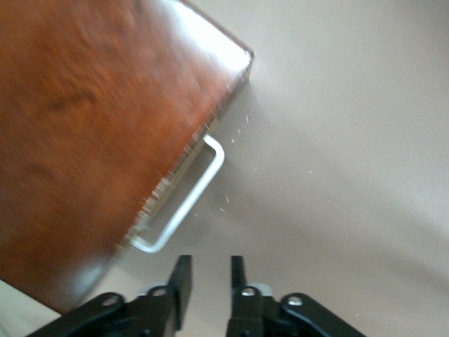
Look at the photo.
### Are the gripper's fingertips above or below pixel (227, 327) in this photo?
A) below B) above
B

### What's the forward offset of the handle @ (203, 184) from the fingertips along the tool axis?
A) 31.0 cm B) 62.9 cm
A

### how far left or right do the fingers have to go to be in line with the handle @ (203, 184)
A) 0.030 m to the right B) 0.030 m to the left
B

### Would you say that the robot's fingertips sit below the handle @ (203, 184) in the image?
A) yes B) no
A

